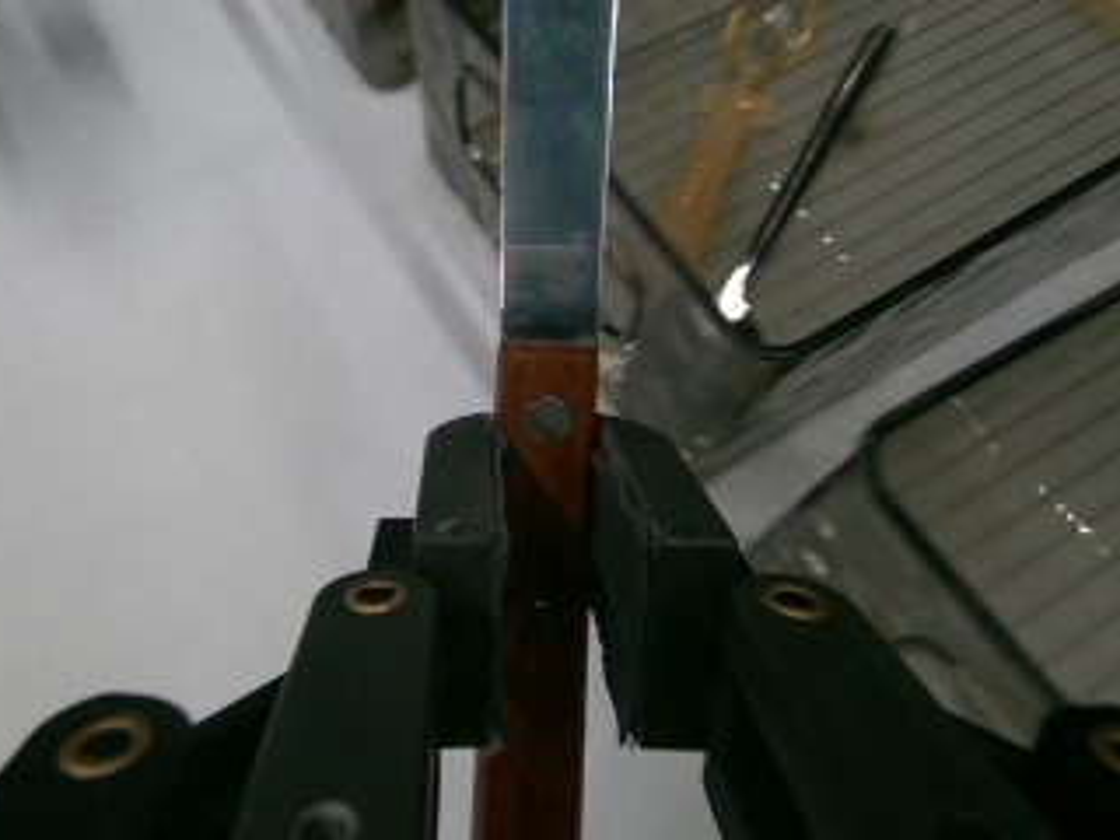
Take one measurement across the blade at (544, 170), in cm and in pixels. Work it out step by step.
Actual size ≈ 1.1 cm
Edges: (505, 169), (606, 172)
Size in pixels = √((606 − 505)² + (172 − 169)²) = 101 px
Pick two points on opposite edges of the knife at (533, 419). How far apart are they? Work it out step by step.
Actual size ≈ 1.2 cm
Edges: (495, 418), (593, 421)
Size in pixels = √((593 − 495)² + (421 − 418)²) = 98 px
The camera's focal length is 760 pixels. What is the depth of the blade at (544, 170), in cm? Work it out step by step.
Distance = focal length × actual size ÷ size in pixels = 760 × 1.1 ÷ 101 = 8.3 cm
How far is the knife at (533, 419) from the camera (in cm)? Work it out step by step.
Distance = focal length × actual size ÷ size in pixels = 760 × 1.2 ÷ 98 = 9.3 cm
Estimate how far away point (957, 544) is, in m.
0.201
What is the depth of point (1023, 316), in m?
0.228
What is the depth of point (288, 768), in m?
0.049
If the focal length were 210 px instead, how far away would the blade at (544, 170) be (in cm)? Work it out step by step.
Distance = focal length × actual size ÷ size in pixels = 210 × 1.1 ÷ 101 = 2.3 cm
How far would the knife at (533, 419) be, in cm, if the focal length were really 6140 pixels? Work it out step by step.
Distance = focal length × actual size ÷ size in pixels = 6140 × 1.2 ÷ 98 = 75.2 cm
